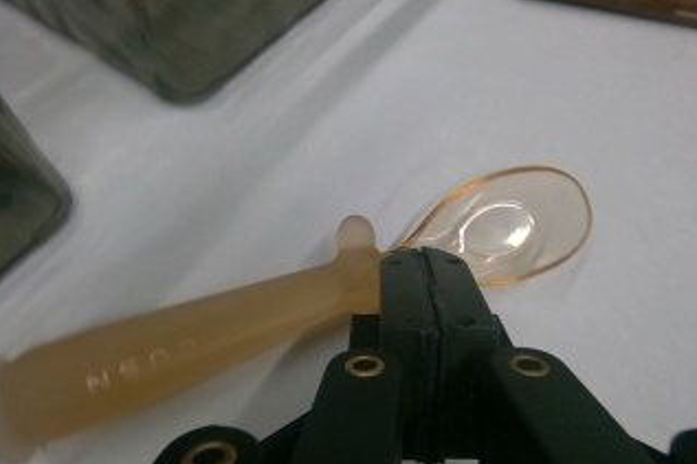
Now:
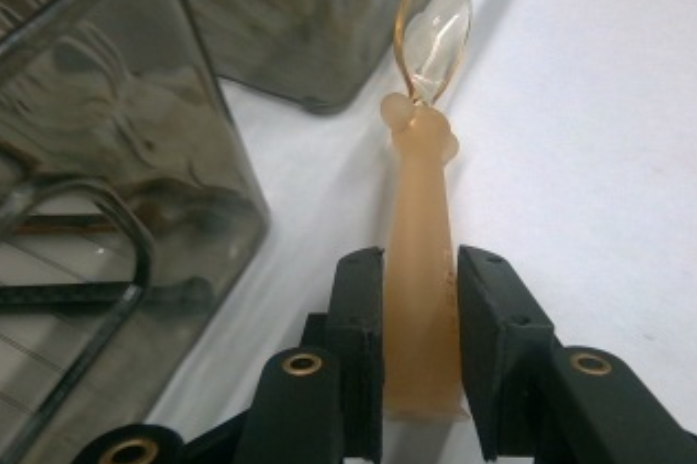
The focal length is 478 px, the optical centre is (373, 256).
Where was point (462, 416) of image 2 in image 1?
out of view
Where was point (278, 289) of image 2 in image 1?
[58, 286]
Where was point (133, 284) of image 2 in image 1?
out of view
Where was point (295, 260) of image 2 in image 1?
[89, 258]
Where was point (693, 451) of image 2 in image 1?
on the gripper
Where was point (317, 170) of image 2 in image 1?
[149, 163]
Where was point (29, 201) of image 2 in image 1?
out of view
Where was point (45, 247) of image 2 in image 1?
out of view
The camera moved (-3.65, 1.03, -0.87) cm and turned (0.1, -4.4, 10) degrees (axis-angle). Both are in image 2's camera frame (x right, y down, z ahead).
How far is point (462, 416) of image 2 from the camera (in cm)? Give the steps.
Same point in image 1: out of view, so can't triangulate
Depth ≈ 9.0 cm
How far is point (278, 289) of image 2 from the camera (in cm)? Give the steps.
Same point in image 1: (58, 286)
Lens distortion: small
With the camera's turn undone = (58, 286) rotated by (-0.1, 4.4, -10) degrees = (117, 334)
Shift in x = 117 − 278 = -161 px
Pixels from centre = 117 − 373 = -256 px
Depth = (focal length × move right − pixels from centre × move ahead) / shift = (478 × (-3.65) − (-256) × (-0.87)) / (-161) = (-1744.7 − 222.72) / (-161) = -1967.42 / (-161) = 12.2 cm
